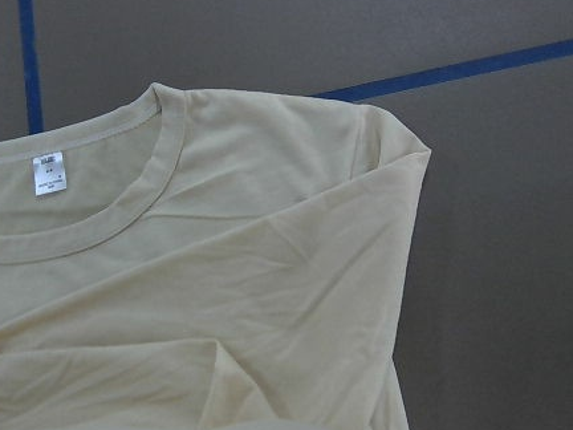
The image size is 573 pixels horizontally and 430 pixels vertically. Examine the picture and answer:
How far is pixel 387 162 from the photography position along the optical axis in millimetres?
366

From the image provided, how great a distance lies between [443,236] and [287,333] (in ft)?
0.351

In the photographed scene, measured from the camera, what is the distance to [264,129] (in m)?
0.383

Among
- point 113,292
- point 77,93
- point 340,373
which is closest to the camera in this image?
point 340,373

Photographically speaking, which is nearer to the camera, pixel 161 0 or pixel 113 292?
pixel 113 292

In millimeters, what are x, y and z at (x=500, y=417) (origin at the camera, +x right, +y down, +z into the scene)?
(115, 109, 334)

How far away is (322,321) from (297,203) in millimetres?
71

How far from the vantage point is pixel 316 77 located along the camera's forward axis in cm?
38.6

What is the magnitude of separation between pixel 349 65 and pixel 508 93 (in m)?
0.099

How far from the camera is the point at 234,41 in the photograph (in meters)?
0.398

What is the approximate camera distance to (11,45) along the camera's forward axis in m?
0.421

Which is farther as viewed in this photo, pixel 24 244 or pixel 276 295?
pixel 24 244

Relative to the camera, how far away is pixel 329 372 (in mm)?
351

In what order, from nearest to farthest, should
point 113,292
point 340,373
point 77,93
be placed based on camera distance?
point 340,373 < point 113,292 < point 77,93

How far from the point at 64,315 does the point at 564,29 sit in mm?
350

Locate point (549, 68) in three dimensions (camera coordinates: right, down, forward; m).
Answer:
(0.161, -0.089, 0.366)

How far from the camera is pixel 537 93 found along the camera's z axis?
0.364 m

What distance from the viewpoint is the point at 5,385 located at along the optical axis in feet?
1.200

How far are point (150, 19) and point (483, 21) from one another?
21.9cm

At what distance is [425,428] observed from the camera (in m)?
0.339

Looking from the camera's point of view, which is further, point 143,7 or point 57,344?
point 143,7

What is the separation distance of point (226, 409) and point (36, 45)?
0.271m

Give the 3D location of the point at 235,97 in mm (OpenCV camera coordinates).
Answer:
(-32, -75, 387)
